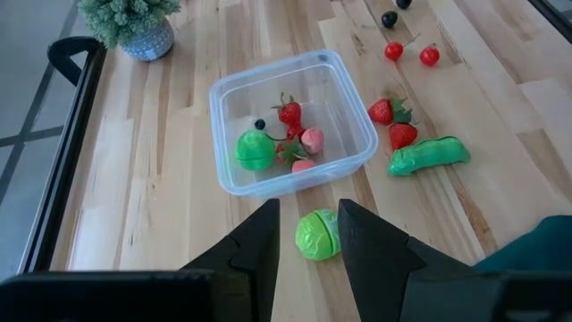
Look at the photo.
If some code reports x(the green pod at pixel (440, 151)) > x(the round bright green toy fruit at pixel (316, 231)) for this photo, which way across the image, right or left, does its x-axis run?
right
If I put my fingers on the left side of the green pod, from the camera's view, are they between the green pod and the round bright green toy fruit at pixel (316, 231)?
yes
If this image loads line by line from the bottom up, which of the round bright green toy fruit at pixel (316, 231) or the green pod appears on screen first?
the round bright green toy fruit
